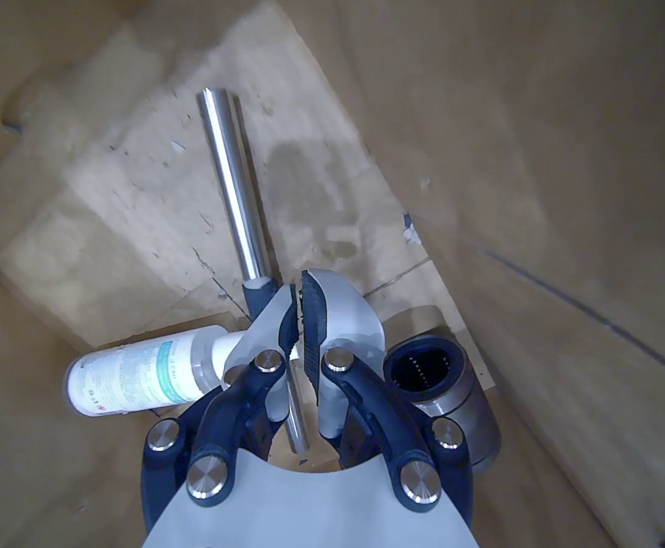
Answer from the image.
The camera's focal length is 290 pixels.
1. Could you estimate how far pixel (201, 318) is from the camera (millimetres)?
About 176 millimetres
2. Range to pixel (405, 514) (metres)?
About 0.053 metres
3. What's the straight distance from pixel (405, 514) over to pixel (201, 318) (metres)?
About 0.156 metres
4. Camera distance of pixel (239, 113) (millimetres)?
About 136 millimetres
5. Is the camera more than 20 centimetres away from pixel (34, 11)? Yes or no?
No
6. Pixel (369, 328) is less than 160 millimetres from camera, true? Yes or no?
Yes
